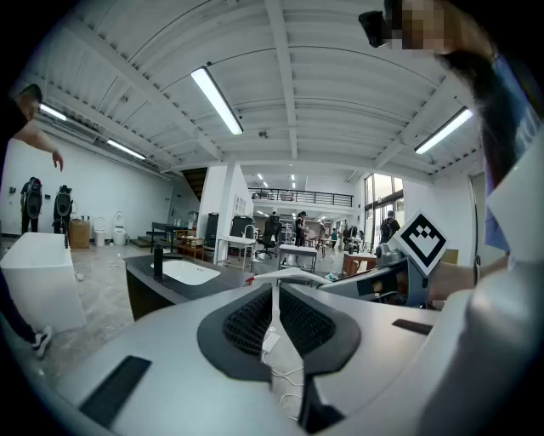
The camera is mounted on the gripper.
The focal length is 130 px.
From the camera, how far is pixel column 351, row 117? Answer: 1.50 m
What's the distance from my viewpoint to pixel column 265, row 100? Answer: 1.51 m
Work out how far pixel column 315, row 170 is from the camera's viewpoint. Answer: 4.48 m
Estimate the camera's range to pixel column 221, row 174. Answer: 3.74 m
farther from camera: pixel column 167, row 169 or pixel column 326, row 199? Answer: pixel column 326, row 199
